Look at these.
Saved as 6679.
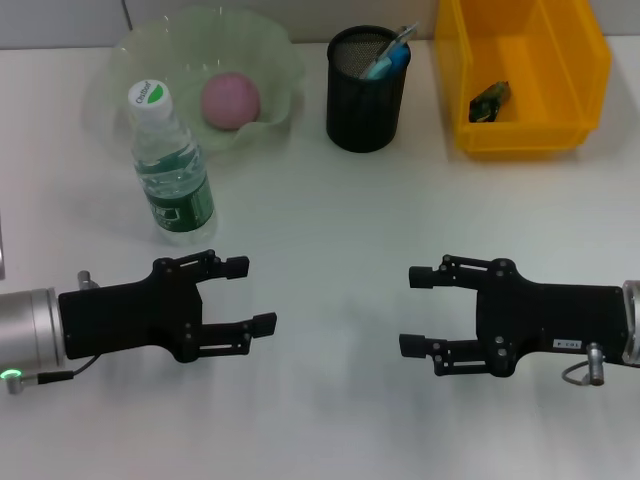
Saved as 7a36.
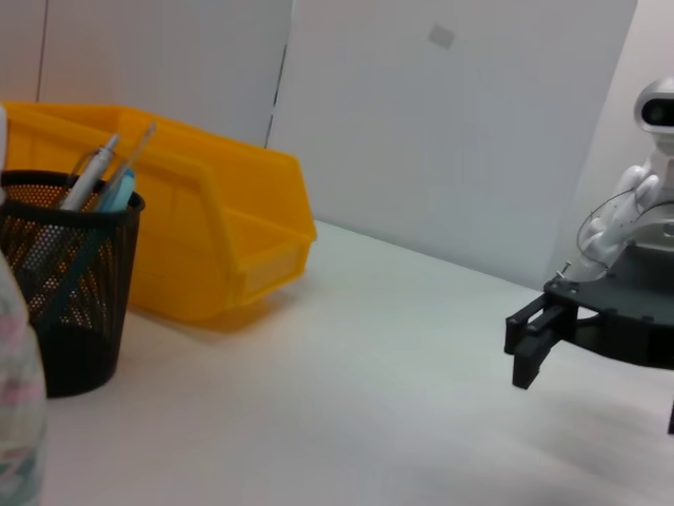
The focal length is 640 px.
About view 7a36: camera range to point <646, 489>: 0.40 m
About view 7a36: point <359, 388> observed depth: 0.44 m
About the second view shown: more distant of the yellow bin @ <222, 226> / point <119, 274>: the yellow bin @ <222, 226>
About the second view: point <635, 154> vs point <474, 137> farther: point <635, 154>
